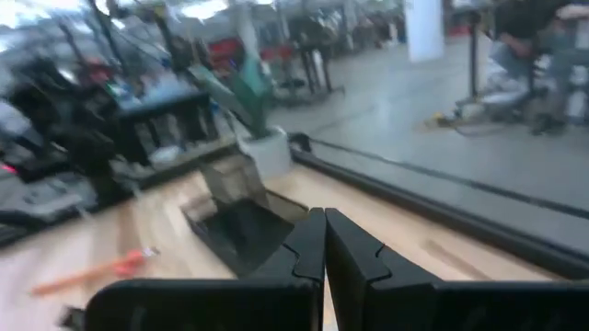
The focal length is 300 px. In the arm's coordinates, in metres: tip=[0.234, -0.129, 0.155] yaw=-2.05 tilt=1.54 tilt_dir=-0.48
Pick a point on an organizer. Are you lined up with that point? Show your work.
Organizer: pixel (235, 222)
Going straight down, the gripper lands: below the picture
Gap right in the picture ≈ -0.123 m
Gap up in the picture ≈ 0.256 m
Picture right, in the arm's axes = (cos(yaw), sin(yaw)) = (cos(-2.05), sin(-2.05)) = (-0.461, -0.887)
Picture up, in the arm's axes = (-sin(yaw), cos(yaw)) = (0.887, -0.461)
Move = gap right * picture right + gap up * picture up = -0.123 * (-0.461, -0.887) + 0.256 * (0.887, -0.461) = (0.284, -0.009) m
New position = tip + move = (0.234, -0.129) + (0.284, -0.009) = (0.518, -0.138) m
Distance to move = sqrt(0.284^2 + (-0.009)^2) = 0.284 m
Lined up (within 0.02 m)? 0.284 >= 0.02, so no
